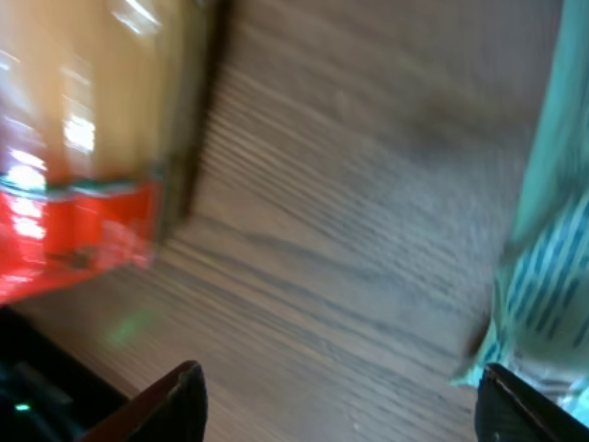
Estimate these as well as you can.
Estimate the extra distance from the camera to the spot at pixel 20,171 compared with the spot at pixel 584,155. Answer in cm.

About 3 cm

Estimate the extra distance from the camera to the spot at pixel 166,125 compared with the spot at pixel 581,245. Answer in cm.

About 4 cm

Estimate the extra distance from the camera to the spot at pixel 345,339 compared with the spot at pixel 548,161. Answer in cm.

About 7 cm

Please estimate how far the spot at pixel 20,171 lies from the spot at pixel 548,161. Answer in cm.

About 13 cm

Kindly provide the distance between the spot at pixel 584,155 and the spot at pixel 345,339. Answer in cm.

About 10 cm

